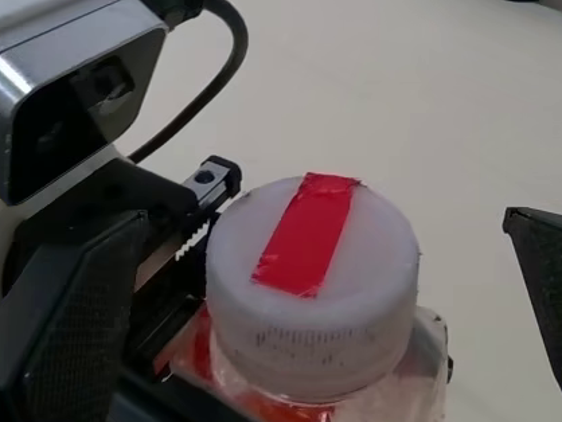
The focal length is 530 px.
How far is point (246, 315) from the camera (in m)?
0.091
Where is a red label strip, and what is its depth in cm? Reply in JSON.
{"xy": [295, 264], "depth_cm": 9.4}
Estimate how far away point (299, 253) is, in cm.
9.6
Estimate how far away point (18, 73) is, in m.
0.096
